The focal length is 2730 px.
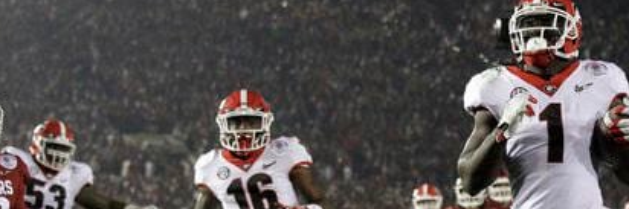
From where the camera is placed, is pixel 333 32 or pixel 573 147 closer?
pixel 573 147

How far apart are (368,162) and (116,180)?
12.4 feet

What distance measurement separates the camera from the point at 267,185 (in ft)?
34.5

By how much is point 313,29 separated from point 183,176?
210 inches

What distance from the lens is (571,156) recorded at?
6.85m

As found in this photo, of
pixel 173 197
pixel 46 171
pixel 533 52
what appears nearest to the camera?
pixel 533 52

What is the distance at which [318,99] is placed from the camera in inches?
1648

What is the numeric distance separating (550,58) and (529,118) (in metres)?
0.17

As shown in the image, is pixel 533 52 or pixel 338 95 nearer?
pixel 533 52

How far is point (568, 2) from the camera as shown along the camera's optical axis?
6930 mm

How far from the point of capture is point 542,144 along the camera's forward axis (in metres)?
6.81

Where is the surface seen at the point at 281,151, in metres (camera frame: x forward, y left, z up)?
(10.65, 0.13, -0.18)

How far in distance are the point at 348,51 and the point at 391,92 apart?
167cm

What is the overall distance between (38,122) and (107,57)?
260 centimetres

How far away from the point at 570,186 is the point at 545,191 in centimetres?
7

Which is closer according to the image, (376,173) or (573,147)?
(573,147)

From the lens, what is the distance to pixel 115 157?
40353 millimetres

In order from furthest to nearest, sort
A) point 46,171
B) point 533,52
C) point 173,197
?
point 173,197, point 46,171, point 533,52

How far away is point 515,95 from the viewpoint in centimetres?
663

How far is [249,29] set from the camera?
43.5m

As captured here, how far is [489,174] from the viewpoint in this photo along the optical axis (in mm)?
6800

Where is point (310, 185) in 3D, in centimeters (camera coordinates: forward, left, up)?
(1071, 1, -32)

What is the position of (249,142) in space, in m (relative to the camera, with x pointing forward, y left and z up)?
(10.55, 0.25, -0.15)
